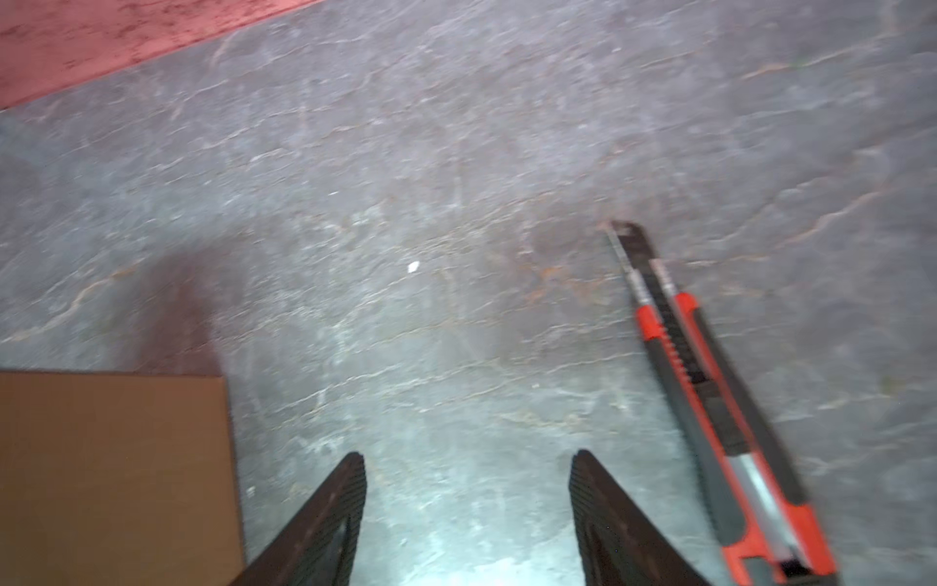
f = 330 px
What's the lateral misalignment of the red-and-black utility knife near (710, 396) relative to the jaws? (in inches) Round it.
5 in right
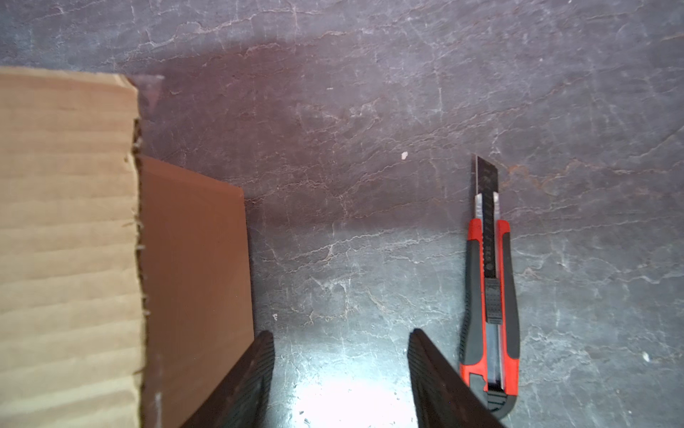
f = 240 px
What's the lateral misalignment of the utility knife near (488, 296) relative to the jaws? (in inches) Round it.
5 in right
